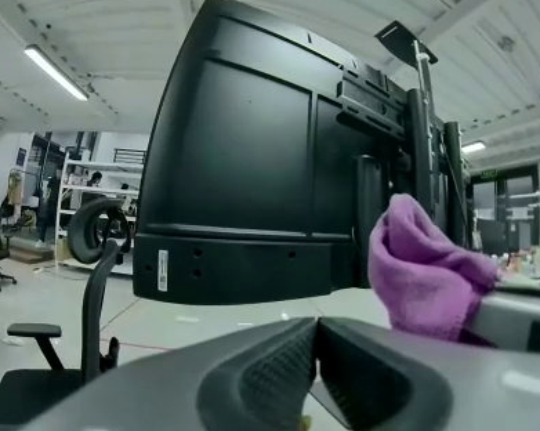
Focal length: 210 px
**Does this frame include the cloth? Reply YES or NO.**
YES

